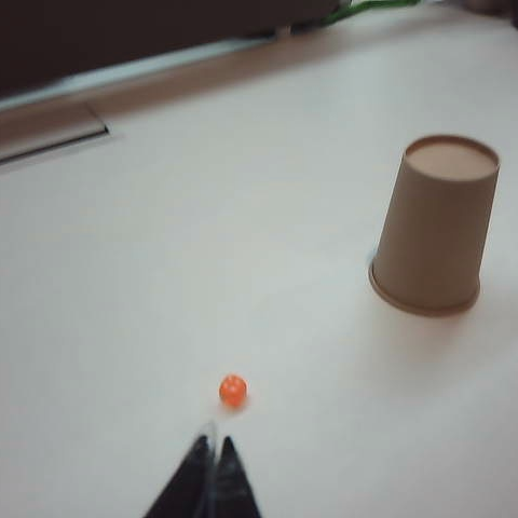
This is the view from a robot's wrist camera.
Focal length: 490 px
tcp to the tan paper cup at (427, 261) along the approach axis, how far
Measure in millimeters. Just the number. 192
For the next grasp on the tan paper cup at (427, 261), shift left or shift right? right
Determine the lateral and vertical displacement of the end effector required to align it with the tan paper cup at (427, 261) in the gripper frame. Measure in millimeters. 107 right, then 63 down
